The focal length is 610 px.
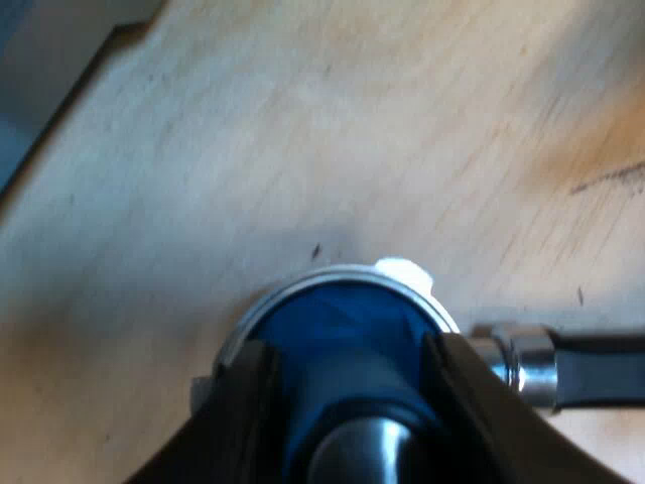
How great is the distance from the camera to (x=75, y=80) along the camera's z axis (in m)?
0.151

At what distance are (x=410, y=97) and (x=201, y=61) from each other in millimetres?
57

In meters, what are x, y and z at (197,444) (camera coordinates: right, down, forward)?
(-0.018, 0.025, 0.082)

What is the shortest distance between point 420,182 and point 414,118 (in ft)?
0.058

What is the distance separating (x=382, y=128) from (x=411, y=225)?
0.028 meters

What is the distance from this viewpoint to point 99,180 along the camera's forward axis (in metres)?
0.151

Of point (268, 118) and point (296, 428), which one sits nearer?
point (296, 428)

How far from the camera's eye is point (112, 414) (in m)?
0.148

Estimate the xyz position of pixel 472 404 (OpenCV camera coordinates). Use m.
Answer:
(0.021, 0.022, 0.091)

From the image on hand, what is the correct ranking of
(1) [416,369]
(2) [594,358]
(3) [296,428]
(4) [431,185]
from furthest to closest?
1. (4) [431,185]
2. (2) [594,358]
3. (1) [416,369]
4. (3) [296,428]

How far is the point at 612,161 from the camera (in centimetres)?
18.0

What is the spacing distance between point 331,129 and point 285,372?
7.2 centimetres

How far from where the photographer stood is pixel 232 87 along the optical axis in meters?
0.159

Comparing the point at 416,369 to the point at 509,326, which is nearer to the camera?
the point at 416,369

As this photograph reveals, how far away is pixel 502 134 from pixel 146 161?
0.319 ft

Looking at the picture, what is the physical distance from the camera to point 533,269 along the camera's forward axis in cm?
17.3

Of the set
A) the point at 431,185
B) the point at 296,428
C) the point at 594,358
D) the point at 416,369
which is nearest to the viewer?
the point at 296,428

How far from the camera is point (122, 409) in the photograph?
0.488 ft

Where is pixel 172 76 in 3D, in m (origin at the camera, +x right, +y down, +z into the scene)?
(-0.040, -0.046, 0.156)

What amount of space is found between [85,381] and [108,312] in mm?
17

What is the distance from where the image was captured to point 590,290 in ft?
0.578

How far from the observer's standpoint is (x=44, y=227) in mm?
148
